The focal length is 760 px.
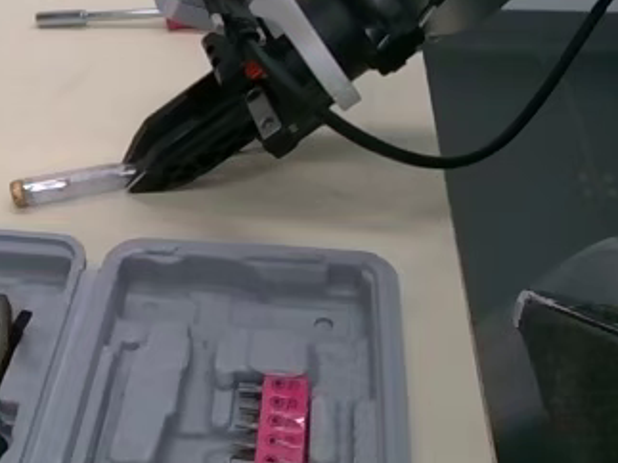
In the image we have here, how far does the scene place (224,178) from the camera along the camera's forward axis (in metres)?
0.38

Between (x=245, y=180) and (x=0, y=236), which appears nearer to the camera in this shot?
(x=0, y=236)

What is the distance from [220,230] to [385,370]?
11.6 cm

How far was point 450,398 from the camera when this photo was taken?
0.951ft

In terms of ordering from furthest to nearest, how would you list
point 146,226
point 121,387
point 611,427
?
point 146,226, point 121,387, point 611,427

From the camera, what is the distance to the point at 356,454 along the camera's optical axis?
0.25 m

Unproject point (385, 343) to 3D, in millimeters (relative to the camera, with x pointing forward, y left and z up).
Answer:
(277, -27, -40)

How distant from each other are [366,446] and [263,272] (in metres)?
0.09

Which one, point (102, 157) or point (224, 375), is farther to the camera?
point (102, 157)

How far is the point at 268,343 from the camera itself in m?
0.28

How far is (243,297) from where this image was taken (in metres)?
0.31

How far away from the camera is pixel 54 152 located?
389mm

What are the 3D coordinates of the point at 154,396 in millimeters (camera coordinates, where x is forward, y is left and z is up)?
(259, 54, -58)

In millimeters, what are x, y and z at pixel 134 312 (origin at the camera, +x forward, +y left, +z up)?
(301, 71, -33)

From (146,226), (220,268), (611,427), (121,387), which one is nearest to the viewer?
(611,427)

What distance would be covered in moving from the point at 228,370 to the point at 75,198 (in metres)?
0.14

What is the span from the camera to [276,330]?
28.1cm

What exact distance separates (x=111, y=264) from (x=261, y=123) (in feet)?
0.30

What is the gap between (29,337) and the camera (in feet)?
0.90

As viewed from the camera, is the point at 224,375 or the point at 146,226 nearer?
the point at 224,375

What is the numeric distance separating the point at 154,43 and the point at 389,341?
28.1 cm

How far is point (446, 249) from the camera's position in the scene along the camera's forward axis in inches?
13.66

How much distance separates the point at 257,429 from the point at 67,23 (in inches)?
13.33
